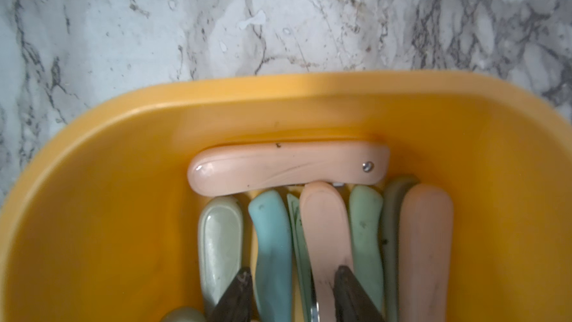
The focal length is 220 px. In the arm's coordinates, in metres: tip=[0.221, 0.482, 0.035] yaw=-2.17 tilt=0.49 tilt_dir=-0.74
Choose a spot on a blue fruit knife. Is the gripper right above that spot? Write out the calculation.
Blue fruit knife: at (272, 249)
Going straight down, the gripper lands at: (287, 268)
Offset right in the image ~ -0.008 m
Offset up in the image ~ 0.008 m
Image right, in the arm's axes = (cos(yaw), sin(yaw)) = (cos(-2.17), sin(-2.17)) = (-0.564, -0.826)
Image up, in the arm's axes = (-sin(yaw), cos(yaw)) = (0.826, -0.564)
Move = offset right * image right + offset up * image up = -0.008 * (-0.564, -0.826) + 0.008 * (0.826, -0.564) = (0.011, 0.002) m
Goal = tip + move = (0.221, 0.482) + (0.011, 0.002) = (0.232, 0.484) m
Distance to move = sqrt(0.011**2 + 0.002**2) = 0.011 m
Lined up (within 0.02 m)? 0.011 < 0.02, so yes
